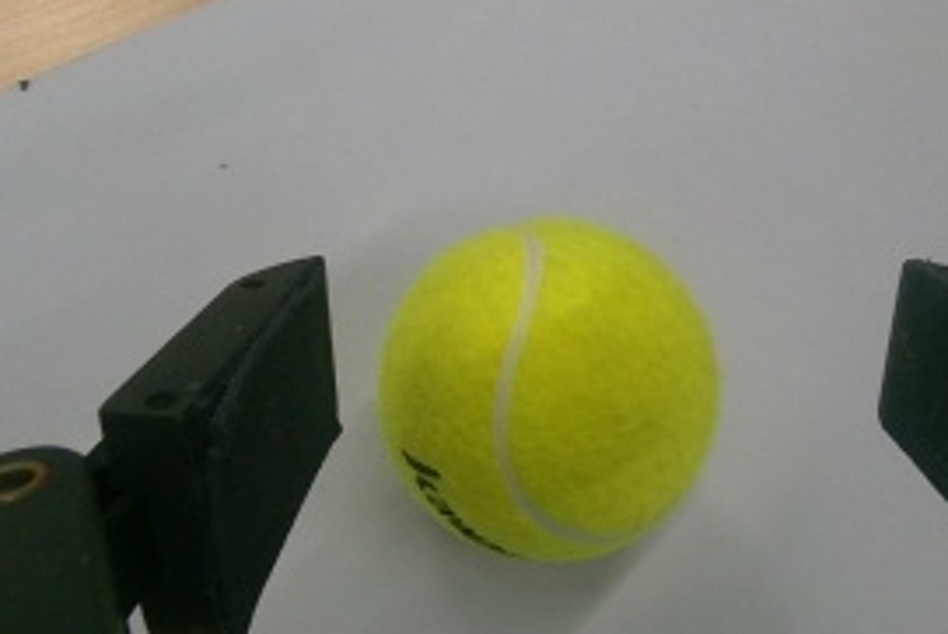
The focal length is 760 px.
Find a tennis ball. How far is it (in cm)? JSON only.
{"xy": [547, 387], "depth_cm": 12.2}
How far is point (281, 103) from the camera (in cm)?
21.4
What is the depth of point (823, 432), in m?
0.200
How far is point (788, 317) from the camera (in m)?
0.215
